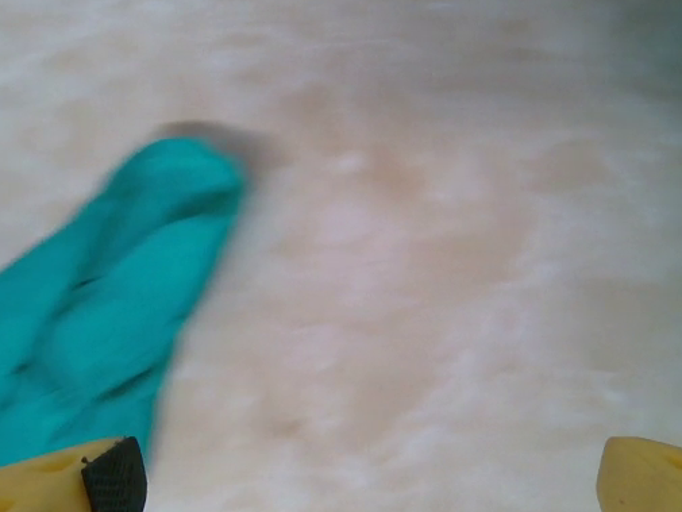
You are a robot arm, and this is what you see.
Measure how far the spot at column 153, row 350 and the spot at column 89, row 12 are from each other. Use cm.
19.2 cm
Measure how far the spot at column 278, row 233 and the spot at column 30, row 341 are from each other. Use cm.
13.8 cm
Measure how far the spot at column 517, row 388 and the spot at column 173, row 455 are from each other. Use cm.
16.7 cm
Checking: how far is the spot at column 89, row 12 from my camera right now in cm?
30.1 cm
Of the two, the spot at column 30, row 341 and the spot at column 517, row 388, which is closest to the camera?
the spot at column 517, row 388
Find the depth of the spot at column 173, row 455. Use cm.
25.8 cm
Report the depth value at the spot at column 153, row 350. Use cm.
26.0 cm
How far is the spot at column 345, row 268 from where the picture was taken in cm?
25.8 cm
